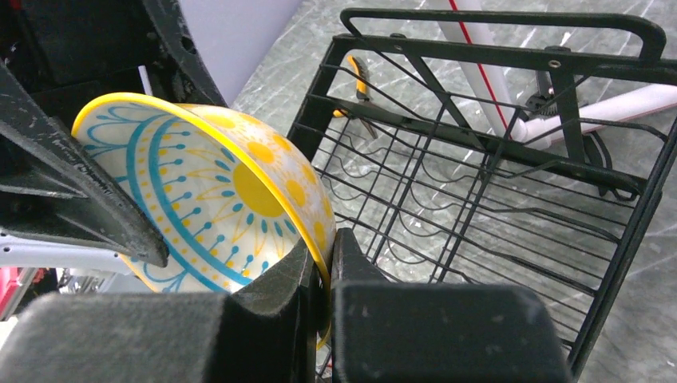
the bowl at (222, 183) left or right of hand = Left.
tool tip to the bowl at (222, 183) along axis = 0.028 metres.
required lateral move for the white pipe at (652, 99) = Right.
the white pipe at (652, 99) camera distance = 0.318 metres.
